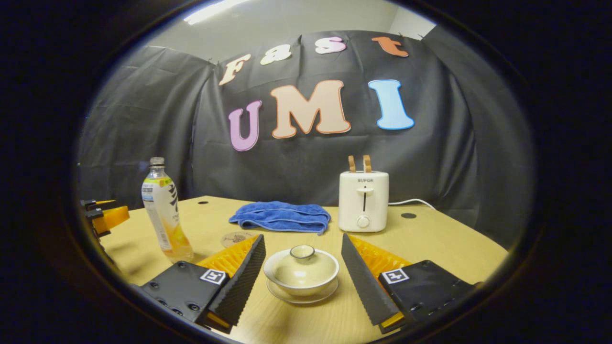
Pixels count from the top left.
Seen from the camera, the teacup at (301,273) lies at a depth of 5.8 inches.
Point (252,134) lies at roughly 31.0 inches from the camera.
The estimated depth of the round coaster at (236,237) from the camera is 13.3 inches.
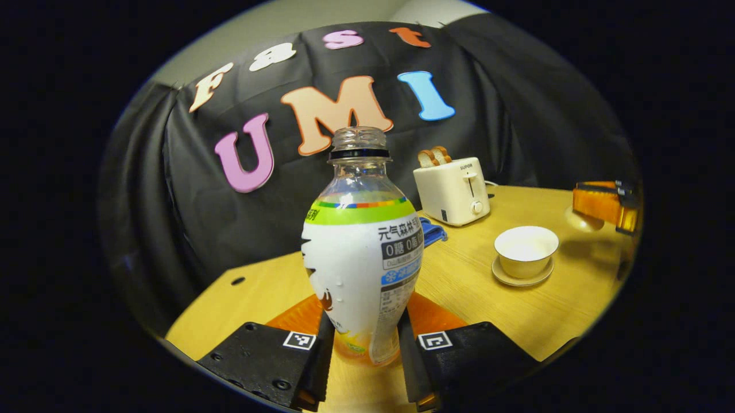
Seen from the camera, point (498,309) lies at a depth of 5.5 inches.
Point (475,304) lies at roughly 6.6 inches from the camera.
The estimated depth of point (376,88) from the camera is 22.0 inches.
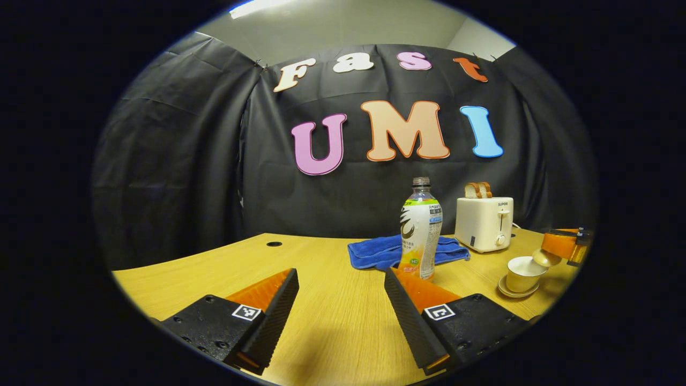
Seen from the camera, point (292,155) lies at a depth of 29.2 inches.
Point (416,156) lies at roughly 24.0 inches from the camera.
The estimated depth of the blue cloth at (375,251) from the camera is 15.9 inches.
